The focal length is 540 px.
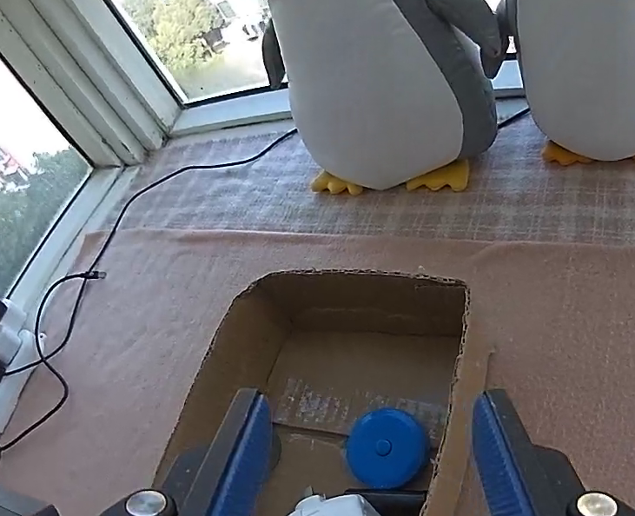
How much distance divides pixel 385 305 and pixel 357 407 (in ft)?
0.23

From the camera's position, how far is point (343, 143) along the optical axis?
44.4 cm

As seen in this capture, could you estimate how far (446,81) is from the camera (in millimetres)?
383

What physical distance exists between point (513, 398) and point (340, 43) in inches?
10.84

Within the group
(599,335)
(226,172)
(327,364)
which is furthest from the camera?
(226,172)

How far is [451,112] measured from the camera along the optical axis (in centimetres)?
39.7

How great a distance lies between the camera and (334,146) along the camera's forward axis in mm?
453

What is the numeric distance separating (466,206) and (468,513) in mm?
240

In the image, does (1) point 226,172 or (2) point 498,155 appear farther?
(1) point 226,172

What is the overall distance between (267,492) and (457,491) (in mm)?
130

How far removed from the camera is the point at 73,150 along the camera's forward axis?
2.326 ft

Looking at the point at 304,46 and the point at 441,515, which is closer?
the point at 441,515

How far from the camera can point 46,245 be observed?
0.67m

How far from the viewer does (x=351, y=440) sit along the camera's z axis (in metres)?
0.31

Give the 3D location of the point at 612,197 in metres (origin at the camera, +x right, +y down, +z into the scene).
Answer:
(0.218, -0.046, 0.355)

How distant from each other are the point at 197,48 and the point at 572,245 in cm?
51.4

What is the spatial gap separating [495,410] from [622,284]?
26.5cm

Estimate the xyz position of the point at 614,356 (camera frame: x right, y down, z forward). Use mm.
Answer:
(178, 60, 284)

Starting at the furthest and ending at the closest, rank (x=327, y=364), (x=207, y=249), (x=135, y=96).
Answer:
(x=135, y=96), (x=207, y=249), (x=327, y=364)

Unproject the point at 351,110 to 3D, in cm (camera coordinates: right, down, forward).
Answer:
(2.6, -11.7, 41.5)

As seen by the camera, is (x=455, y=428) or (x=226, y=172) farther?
(x=226, y=172)

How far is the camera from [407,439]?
293 mm

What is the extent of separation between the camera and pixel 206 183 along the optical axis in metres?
0.62
